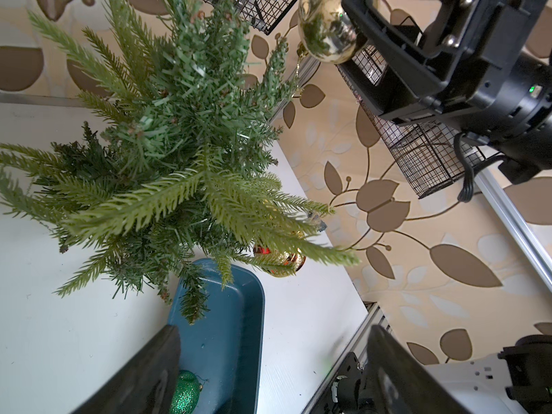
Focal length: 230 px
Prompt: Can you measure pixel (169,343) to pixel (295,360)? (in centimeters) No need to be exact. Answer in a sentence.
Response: Pixel (295,360) lies at a distance from pixel (169,343) of about 50 cm.

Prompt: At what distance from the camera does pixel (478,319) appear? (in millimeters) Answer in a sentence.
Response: From where the picture was taken, pixel (478,319) is about 587 mm away.

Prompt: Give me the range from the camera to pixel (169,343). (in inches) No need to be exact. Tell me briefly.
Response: Looking through the camera, pixel (169,343) is about 3 in away.

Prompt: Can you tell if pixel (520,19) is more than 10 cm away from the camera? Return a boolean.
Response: True

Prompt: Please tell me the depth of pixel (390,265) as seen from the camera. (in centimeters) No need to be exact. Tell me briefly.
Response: In camera coordinates, pixel (390,265) has a depth of 71 cm.

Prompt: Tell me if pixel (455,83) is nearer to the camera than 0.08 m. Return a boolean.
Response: False

